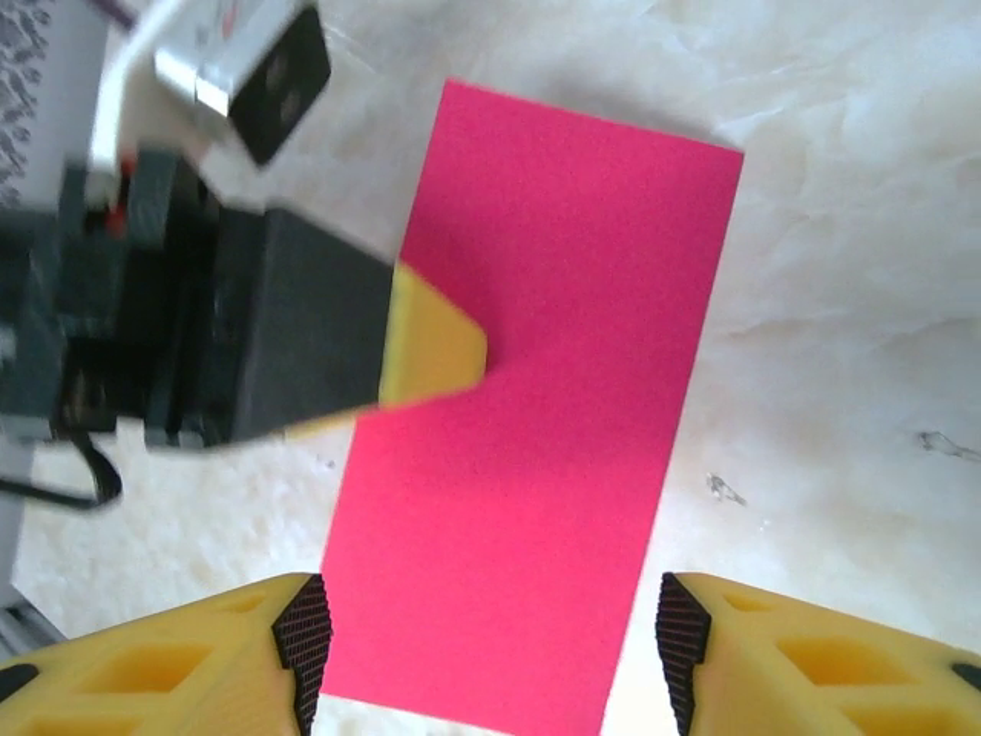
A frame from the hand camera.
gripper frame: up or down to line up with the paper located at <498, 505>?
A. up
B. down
B
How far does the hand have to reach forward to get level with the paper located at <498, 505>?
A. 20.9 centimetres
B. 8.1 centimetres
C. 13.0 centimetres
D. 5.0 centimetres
B
